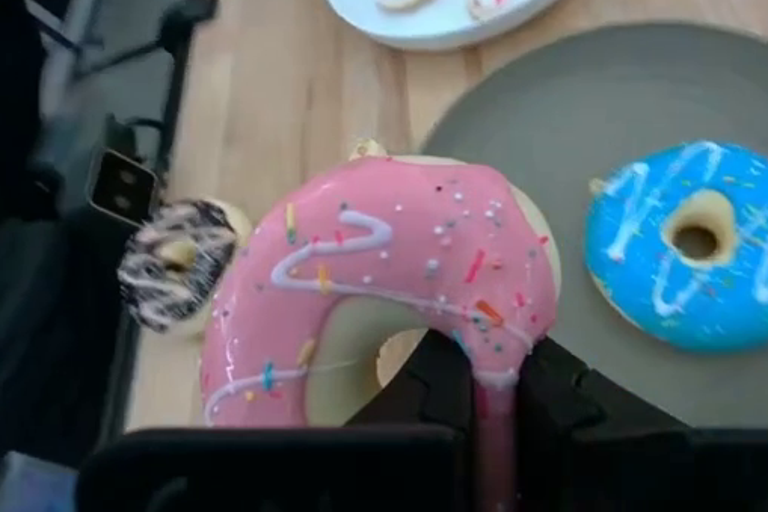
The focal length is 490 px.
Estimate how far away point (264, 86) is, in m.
0.35
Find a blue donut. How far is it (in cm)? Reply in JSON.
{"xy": [715, 307], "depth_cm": 17.2}
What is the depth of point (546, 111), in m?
0.25
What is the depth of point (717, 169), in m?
0.19
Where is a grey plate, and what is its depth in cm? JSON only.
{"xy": [634, 88], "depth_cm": 24.1}
